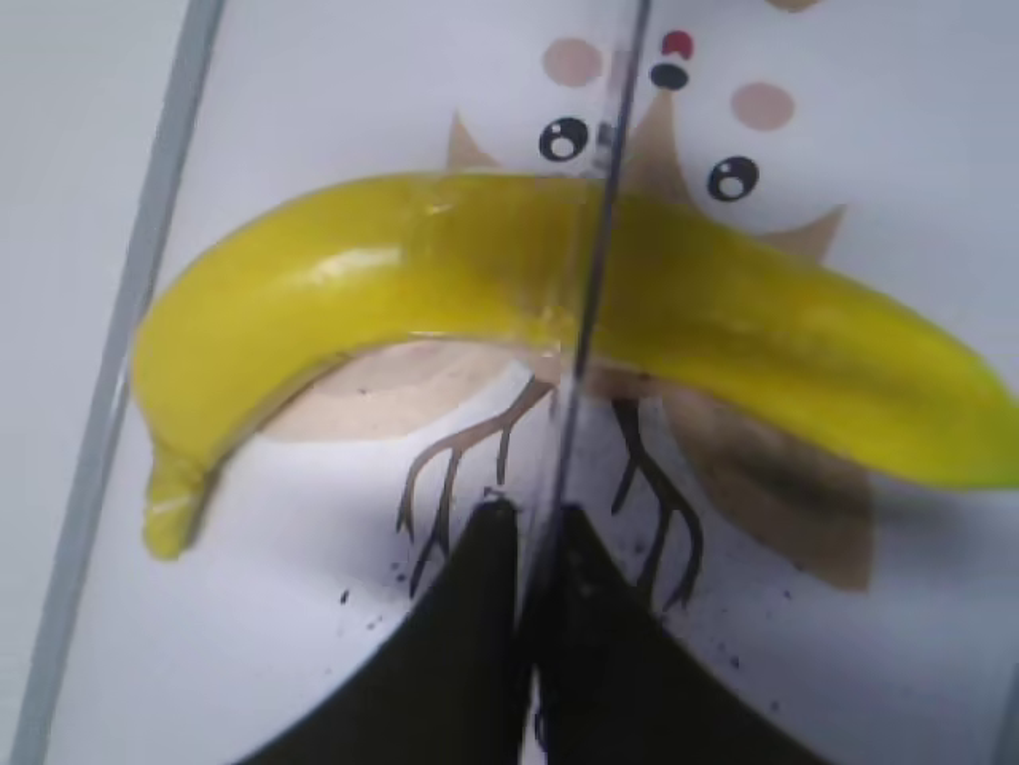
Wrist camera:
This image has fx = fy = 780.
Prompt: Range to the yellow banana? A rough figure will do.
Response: The camera is 147 millimeters from the yellow banana.

